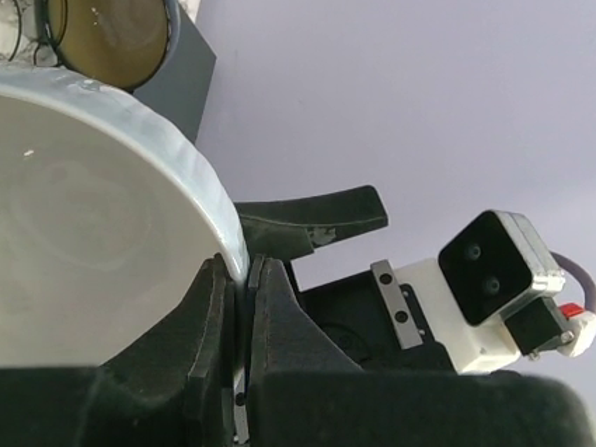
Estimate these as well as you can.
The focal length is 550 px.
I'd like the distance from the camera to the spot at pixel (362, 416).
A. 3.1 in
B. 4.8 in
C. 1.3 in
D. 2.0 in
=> C. 1.3 in
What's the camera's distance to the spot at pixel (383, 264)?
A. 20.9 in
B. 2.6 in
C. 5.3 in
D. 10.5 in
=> D. 10.5 in
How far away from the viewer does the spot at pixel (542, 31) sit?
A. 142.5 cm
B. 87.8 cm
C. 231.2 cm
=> B. 87.8 cm
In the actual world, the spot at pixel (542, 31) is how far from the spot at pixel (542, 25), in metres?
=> 0.009 m
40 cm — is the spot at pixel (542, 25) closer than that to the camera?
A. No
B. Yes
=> A. No
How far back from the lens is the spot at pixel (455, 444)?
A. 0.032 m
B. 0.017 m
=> A. 0.032 m
